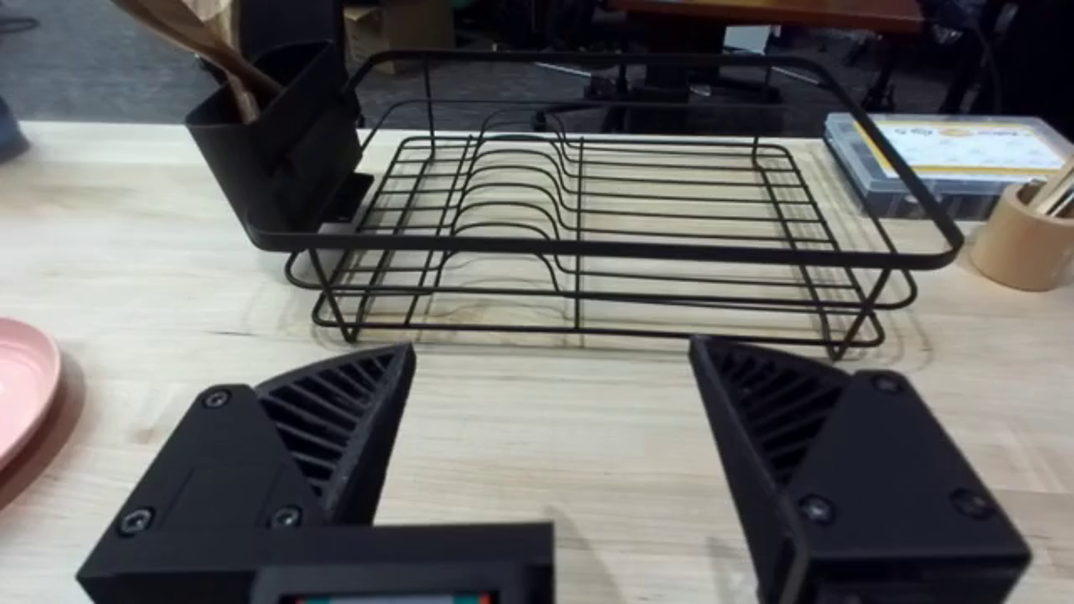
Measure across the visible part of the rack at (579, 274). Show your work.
Actual size ≈ 44.2 cm
Opposite edges: (225, 188), (944, 213)
Size in pixels = √((944 - 225)² + (213 - 188)²) = 719 px
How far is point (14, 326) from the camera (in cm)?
39.2
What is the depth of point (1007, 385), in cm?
37.6
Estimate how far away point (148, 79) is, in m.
2.819
